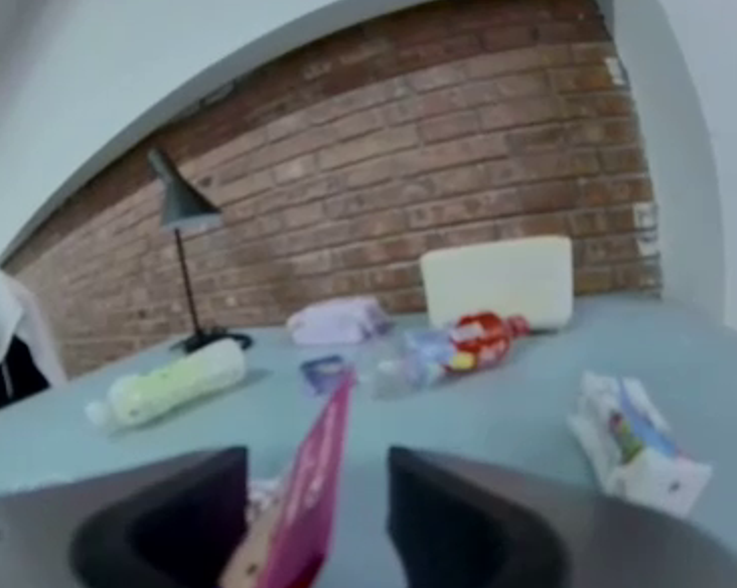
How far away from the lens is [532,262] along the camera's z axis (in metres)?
0.393

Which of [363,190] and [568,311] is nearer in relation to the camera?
[568,311]

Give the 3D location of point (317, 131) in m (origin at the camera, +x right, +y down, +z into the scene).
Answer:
(-0.109, -0.380, 0.655)

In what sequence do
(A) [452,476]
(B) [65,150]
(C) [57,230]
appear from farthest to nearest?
(C) [57,230]
(B) [65,150]
(A) [452,476]

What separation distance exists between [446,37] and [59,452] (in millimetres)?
979

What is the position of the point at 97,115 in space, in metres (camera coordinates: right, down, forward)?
(-0.842, -0.597, 0.654)

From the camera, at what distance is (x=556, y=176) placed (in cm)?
56.1

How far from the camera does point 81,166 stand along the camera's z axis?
2.335ft

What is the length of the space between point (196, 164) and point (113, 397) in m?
0.731

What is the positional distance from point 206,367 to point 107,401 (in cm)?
13.0

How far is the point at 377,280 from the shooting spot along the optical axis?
26.97 inches

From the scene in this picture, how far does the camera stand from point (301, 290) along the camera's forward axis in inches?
28.95

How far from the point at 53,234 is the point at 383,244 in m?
1.678

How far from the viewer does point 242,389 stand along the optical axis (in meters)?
0.376

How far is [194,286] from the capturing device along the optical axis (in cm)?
82.3

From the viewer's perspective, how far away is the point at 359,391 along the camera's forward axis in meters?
0.337

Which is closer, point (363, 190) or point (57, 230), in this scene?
point (363, 190)

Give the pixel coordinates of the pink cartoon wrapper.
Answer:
[297,504]
